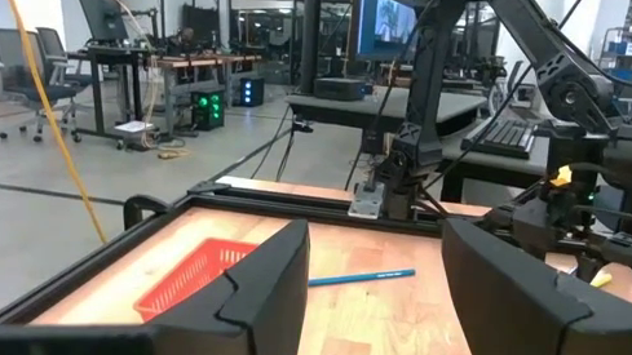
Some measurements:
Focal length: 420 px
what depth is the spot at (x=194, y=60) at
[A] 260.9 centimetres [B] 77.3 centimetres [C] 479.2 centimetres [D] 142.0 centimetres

C

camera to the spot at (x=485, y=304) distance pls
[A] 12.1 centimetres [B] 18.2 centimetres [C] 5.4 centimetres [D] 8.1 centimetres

D

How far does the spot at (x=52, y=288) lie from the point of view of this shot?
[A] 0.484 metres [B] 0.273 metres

A

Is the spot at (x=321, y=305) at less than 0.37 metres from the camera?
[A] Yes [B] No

B

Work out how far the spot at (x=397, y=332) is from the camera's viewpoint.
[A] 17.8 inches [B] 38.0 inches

A

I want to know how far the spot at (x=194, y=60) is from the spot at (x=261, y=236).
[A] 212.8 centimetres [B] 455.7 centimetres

B

